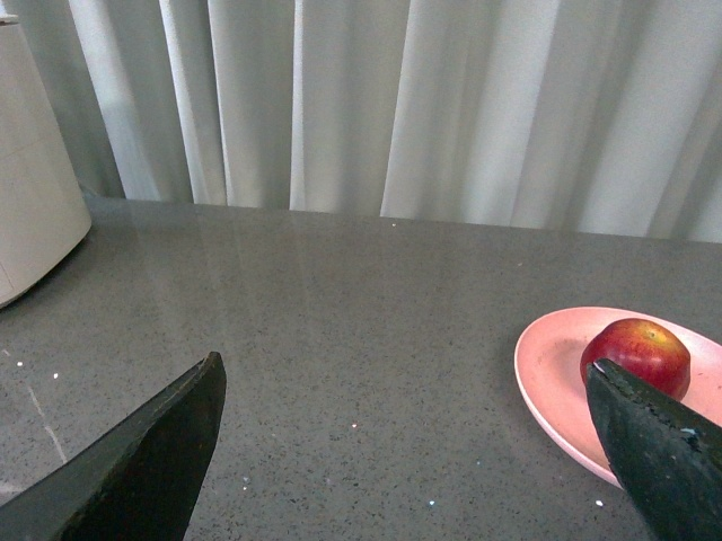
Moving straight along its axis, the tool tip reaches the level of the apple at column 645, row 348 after 21.0 centimeters.
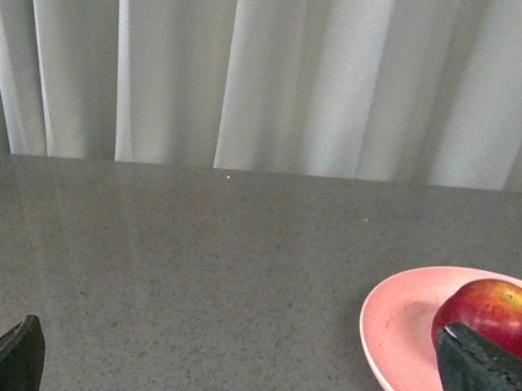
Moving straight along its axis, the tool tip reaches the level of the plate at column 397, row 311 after 28.3 centimeters.
